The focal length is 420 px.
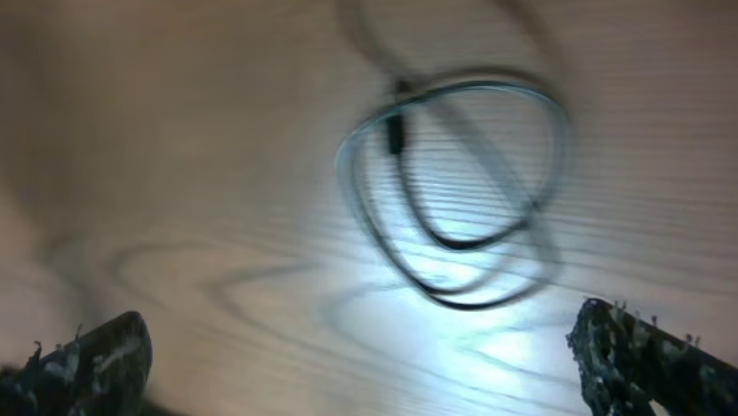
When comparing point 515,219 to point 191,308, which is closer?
point 515,219

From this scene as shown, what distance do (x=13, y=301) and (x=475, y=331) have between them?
47.6 centimetres

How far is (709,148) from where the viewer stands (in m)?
0.20

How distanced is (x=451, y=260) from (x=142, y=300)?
10.81 inches

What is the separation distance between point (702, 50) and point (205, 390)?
41.9cm

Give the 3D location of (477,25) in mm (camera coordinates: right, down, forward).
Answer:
(54, -90, 208)

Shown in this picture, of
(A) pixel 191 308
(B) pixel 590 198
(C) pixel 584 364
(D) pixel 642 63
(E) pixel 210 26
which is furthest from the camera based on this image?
(A) pixel 191 308

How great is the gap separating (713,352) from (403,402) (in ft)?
0.60

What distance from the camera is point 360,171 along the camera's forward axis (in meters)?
0.26

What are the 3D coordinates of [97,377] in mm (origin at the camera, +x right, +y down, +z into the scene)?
(-49, 30, 74)

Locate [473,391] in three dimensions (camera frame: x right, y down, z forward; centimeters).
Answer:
(6.9, 12.1, 28.4)

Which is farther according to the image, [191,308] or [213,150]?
[191,308]

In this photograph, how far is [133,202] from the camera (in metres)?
0.33

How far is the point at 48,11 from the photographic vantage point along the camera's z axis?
0.29 meters

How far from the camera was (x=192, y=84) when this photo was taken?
0.891ft

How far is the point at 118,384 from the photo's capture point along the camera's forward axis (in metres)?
0.08

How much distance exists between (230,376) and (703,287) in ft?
1.10

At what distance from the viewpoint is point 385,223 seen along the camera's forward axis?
262 mm

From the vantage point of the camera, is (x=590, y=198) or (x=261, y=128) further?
(x=261, y=128)

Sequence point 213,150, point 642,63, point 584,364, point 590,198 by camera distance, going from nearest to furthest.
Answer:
point 584,364
point 642,63
point 590,198
point 213,150

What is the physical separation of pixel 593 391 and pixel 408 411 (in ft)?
0.80

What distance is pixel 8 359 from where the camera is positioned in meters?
0.48

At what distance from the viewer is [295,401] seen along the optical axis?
343 millimetres
